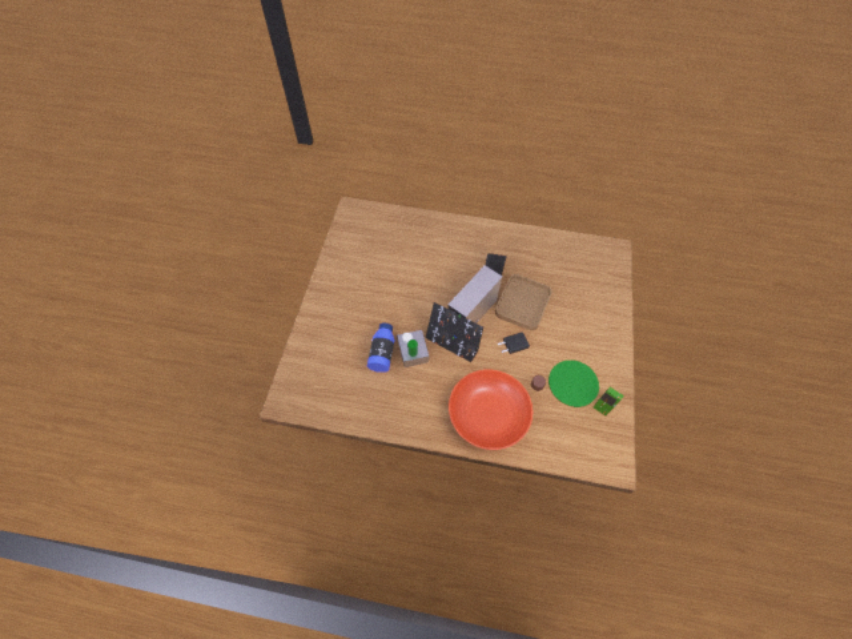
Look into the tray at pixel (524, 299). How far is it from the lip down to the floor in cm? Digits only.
1.3
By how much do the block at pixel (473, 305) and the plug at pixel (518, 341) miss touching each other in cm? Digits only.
6.6
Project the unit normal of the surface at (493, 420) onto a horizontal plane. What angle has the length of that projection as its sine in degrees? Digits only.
0
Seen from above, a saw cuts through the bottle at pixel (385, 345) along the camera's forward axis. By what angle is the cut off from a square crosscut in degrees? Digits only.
82
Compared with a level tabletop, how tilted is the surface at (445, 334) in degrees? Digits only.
73
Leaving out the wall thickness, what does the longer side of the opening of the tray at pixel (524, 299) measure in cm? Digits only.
11.3
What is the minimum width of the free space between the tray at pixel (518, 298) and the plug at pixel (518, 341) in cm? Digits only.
1.7
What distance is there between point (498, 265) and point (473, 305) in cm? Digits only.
16.2
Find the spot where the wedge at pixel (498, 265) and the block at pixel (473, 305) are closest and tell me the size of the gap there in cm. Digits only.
4.3
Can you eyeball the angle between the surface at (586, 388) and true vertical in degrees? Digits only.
90
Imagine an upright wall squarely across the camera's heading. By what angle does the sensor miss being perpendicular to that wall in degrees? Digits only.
30
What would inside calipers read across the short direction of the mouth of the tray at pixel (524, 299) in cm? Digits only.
9.5
